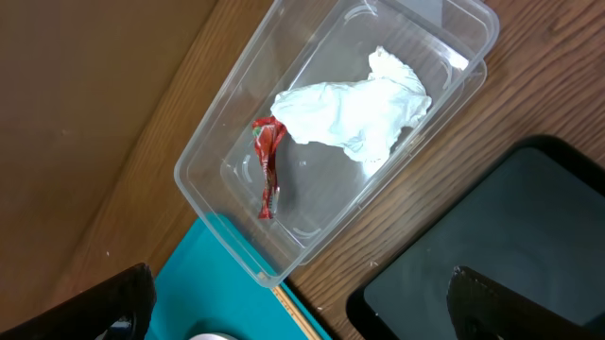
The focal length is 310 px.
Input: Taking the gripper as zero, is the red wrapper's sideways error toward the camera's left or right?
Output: left
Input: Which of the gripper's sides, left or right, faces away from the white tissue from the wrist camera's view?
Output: left
